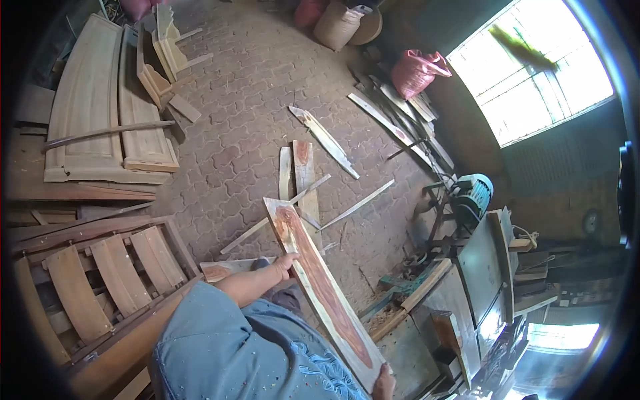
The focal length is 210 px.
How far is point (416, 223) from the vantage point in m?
1.671

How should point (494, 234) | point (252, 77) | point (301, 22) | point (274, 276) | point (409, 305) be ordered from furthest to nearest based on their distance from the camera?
point (301, 22) → point (252, 77) → point (494, 234) → point (409, 305) → point (274, 276)

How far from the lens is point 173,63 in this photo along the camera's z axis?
1.139 m

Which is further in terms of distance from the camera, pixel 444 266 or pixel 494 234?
pixel 494 234

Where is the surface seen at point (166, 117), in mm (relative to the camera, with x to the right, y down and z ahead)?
(-1226, -624, 1199)

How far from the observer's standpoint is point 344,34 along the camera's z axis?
5.328 feet

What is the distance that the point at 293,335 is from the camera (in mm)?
347

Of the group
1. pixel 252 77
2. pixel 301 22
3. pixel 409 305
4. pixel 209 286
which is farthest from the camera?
pixel 301 22

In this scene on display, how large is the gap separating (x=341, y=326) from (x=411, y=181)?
1.567 metres

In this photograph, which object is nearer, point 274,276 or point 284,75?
point 274,276

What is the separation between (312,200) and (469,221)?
1192mm

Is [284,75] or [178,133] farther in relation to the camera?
[284,75]

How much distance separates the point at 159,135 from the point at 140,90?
1.528 ft

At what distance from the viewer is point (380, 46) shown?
178.1 cm

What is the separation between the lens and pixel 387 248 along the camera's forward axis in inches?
62.38

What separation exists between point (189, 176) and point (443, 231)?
231.9cm

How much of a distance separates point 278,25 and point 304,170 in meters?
1.816

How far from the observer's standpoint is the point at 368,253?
1516 millimetres

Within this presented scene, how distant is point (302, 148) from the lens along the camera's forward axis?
1485 mm

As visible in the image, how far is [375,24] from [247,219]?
223.2cm

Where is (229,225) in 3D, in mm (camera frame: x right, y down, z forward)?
(-609, 194, 1263)

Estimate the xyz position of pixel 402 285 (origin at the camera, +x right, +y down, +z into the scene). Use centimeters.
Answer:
(54.4, 59.8, 120.8)

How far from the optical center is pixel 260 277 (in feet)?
1.641
